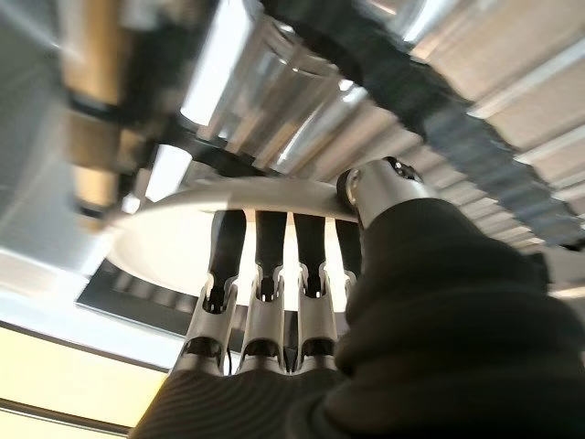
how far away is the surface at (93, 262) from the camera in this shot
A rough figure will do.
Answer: Roughly 0.20 metres.
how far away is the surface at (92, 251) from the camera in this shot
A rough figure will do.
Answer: Roughly 0.20 metres.
